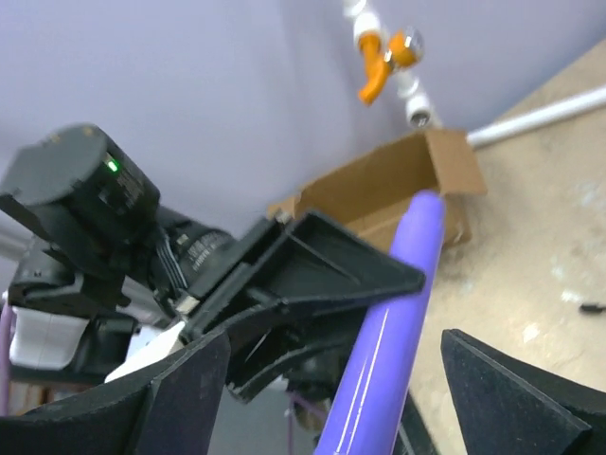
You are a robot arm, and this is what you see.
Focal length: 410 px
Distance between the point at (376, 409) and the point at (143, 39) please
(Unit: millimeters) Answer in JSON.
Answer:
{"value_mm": 520}
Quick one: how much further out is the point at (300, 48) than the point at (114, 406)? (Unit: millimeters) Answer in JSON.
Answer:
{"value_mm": 505}
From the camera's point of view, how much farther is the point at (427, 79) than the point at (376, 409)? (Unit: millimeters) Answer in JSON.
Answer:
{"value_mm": 466}
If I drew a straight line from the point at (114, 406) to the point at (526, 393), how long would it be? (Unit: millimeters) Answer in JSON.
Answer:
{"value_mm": 77}
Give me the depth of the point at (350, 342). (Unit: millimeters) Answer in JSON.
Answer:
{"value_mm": 247}
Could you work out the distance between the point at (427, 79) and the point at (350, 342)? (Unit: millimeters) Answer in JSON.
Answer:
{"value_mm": 537}
